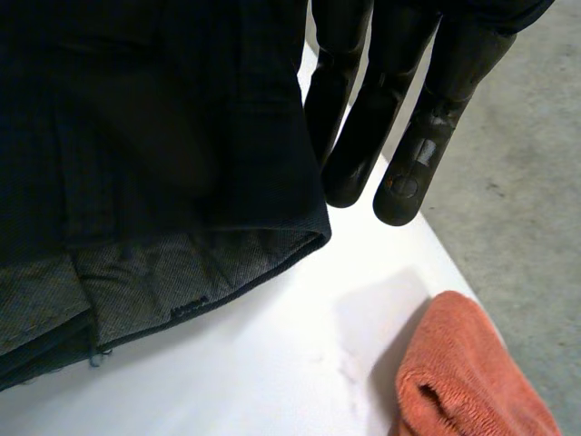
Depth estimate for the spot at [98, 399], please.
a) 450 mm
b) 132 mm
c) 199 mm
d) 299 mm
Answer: b) 132 mm
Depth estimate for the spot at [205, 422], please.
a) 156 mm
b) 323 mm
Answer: a) 156 mm
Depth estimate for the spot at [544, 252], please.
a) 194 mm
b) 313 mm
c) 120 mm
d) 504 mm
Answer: d) 504 mm
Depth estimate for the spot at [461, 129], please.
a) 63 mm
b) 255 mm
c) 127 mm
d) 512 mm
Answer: d) 512 mm
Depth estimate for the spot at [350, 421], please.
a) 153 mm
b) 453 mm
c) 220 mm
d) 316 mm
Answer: c) 220 mm
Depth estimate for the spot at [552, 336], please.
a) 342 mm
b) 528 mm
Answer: b) 528 mm
